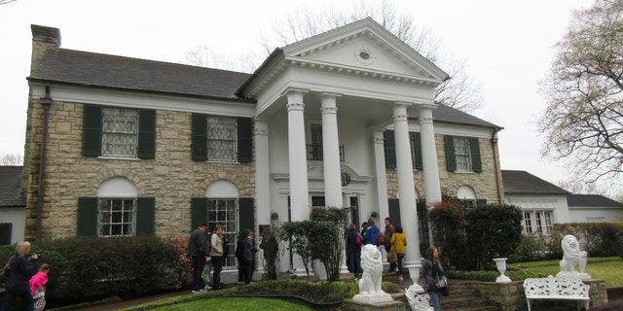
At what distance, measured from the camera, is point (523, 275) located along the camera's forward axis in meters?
11.7

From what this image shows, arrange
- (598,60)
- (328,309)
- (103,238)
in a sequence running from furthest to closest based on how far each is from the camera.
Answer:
(598,60) > (103,238) > (328,309)

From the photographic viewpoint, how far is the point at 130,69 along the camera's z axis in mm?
16453

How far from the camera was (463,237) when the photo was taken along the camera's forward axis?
1329 cm

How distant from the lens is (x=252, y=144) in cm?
1552

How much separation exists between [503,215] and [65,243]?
1162cm

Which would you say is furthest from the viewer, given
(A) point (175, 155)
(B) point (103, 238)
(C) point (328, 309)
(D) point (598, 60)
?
(D) point (598, 60)

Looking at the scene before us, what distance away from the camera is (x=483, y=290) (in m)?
11.1

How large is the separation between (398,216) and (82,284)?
11108mm

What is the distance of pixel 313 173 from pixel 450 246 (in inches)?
208

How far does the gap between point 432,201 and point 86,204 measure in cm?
1062

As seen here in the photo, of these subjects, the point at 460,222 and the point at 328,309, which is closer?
the point at 328,309

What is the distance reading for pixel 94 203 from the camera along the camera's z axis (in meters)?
13.0

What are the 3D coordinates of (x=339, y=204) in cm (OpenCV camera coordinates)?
(79, 141, 1279)

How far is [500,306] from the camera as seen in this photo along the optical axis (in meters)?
10.6

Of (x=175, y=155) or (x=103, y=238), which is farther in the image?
(x=175, y=155)

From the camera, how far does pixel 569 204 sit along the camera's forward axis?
30969 mm

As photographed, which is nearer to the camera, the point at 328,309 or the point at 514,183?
the point at 328,309

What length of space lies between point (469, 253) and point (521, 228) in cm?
160

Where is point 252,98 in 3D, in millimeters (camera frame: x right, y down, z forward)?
(-2078, -2010, 15789)

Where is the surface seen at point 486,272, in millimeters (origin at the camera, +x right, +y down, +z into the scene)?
(4586, 3079, 11742)

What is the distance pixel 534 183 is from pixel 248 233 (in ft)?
64.0

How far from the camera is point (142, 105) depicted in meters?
14.2
